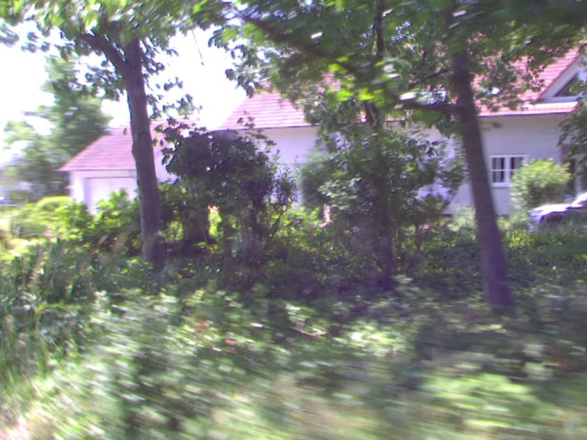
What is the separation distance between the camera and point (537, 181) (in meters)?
22.9

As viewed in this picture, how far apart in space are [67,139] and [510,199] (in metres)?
23.1

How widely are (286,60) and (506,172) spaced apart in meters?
21.8

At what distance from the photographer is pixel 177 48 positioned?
4.84 metres

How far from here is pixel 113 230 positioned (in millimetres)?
12207

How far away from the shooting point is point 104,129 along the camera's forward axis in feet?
122

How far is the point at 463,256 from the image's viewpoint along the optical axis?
12.0 meters

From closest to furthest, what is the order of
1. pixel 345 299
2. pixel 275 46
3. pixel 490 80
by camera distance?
pixel 275 46
pixel 345 299
pixel 490 80

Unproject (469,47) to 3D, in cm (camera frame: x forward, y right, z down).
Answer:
(614, 160, -150)

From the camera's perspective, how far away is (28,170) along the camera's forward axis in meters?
35.6

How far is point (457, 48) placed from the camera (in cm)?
657

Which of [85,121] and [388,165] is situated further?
[85,121]

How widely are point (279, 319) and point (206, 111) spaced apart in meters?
7.22

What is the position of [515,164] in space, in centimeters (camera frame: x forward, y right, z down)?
(2840, 937, -224)

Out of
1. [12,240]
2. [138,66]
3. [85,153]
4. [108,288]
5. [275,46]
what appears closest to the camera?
[275,46]

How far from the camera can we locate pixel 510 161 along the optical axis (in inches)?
1030

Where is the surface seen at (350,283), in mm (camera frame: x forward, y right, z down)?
(9077, 774, 822)

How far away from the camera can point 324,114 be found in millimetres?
16668

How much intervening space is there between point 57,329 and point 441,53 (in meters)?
4.55

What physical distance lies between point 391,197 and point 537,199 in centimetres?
1620

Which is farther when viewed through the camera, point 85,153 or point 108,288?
point 85,153

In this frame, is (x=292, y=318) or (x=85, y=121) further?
(x=85, y=121)

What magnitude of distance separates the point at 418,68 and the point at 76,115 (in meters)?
25.2
